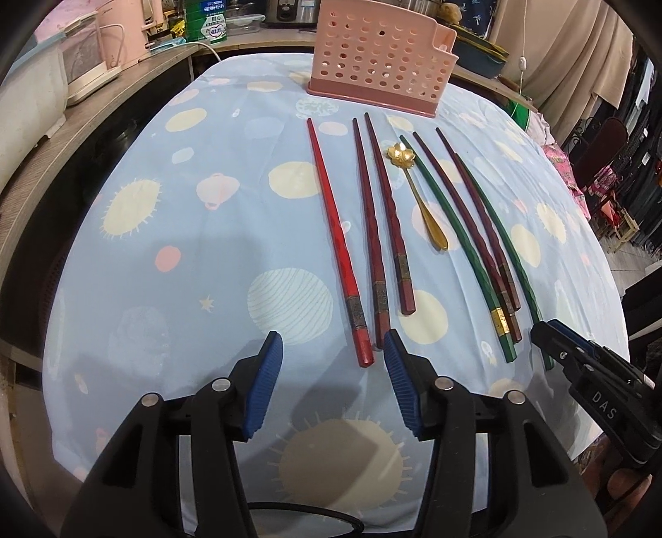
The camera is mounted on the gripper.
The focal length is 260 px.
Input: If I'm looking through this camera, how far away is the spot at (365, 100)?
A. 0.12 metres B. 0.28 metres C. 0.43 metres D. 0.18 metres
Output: B. 0.28 metres
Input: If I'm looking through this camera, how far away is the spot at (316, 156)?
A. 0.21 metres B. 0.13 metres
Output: A. 0.21 metres
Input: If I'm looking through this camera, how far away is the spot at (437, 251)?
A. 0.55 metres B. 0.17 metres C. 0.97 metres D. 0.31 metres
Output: B. 0.17 metres
